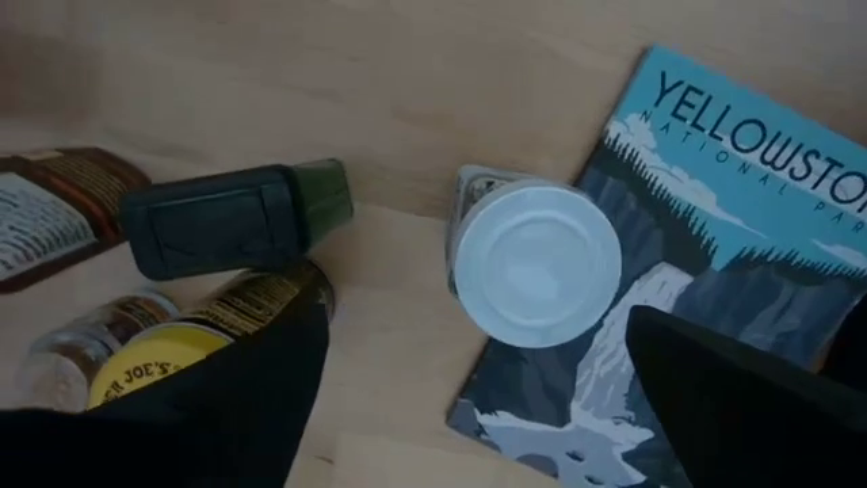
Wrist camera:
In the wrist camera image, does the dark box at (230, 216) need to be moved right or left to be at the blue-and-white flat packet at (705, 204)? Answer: Right
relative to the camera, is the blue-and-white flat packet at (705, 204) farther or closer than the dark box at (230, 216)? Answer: Farther
